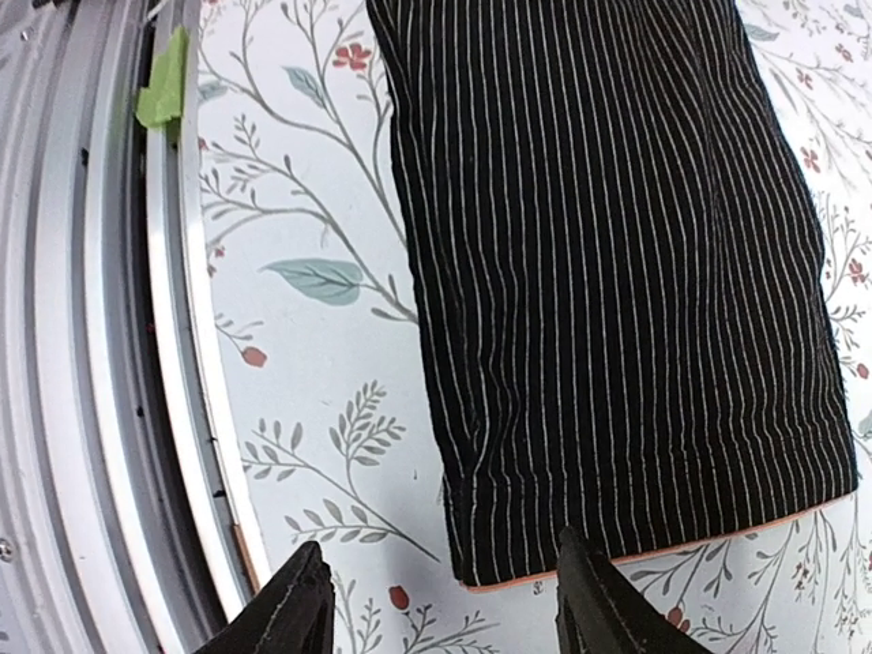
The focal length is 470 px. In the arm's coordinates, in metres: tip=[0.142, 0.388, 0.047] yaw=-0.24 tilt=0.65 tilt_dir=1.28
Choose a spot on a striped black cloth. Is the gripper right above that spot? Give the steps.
Striped black cloth: at (616, 245)
Where the gripper would land: (439, 526)
Gap right in the picture ≈ 0.060 m
Gap up in the picture ≈ 0.085 m
Picture right, in the arm's axes = (cos(yaw), sin(yaw)) = (cos(-0.24), sin(-0.24)) = (0.971, -0.238)
Picture up, in the arm's axes = (-sin(yaw), cos(yaw)) = (0.238, 0.971)
Move = gap right * picture right + gap up * picture up = 0.060 * (0.971, -0.238) + 0.085 * (0.238, 0.971) = (0.078, 0.068) m
New position = tip + move = (0.142, 0.388) + (0.078, 0.068) = (0.220, 0.456) m
Length of the move = sqrt(0.078^2 + 0.068^2) = 0.103 m
Lined up (within 0.02 m)? 0.103 >= 0.02, so no
